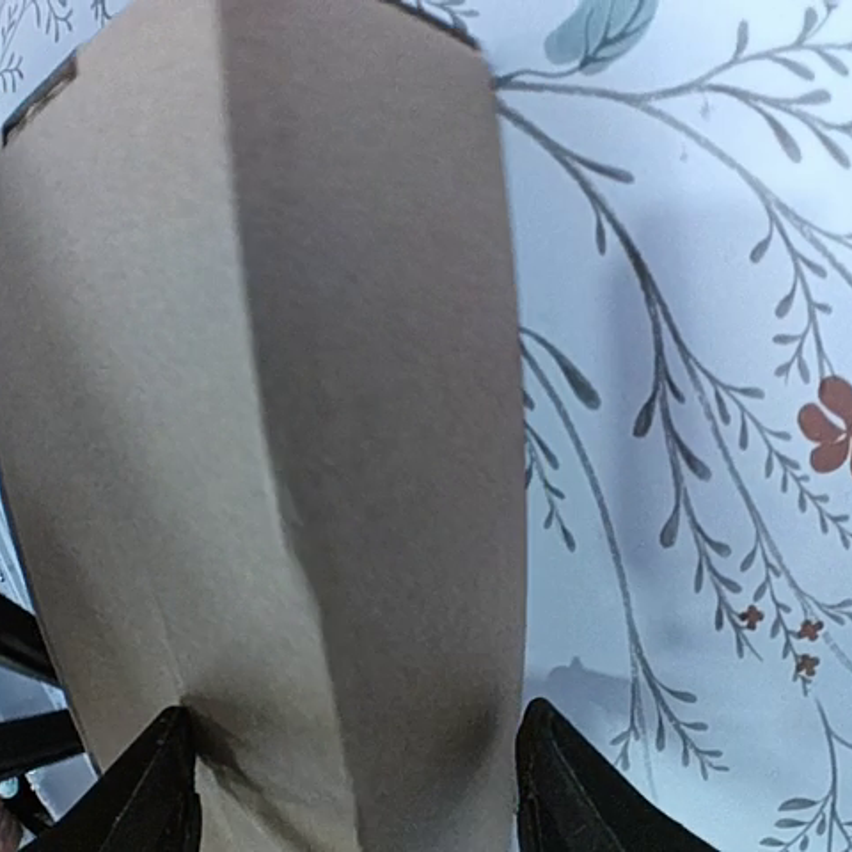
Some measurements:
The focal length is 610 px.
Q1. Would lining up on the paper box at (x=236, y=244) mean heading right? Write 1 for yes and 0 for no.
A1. 0

